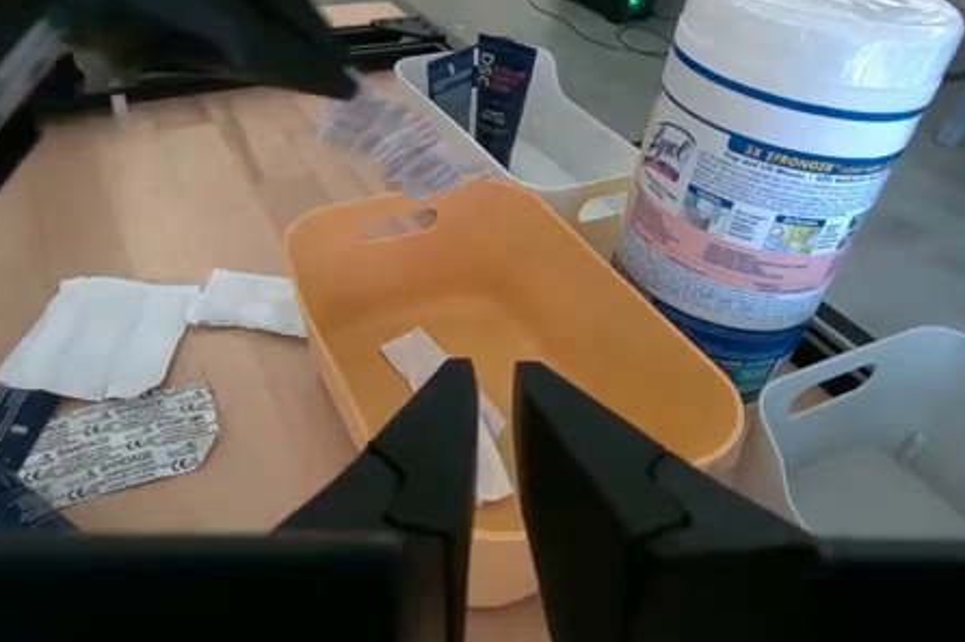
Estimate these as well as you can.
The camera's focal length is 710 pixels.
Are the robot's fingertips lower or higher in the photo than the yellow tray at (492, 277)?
In the photo, the robot's fingertips appear lower than the yellow tray at (492, 277).

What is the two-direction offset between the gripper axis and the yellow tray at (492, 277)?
Move 0.9 in right and 3.7 in down.

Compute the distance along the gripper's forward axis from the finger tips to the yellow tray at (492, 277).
About 11.6 in along the axis.

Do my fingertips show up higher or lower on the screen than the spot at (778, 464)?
The fingertips are higher in the photo.

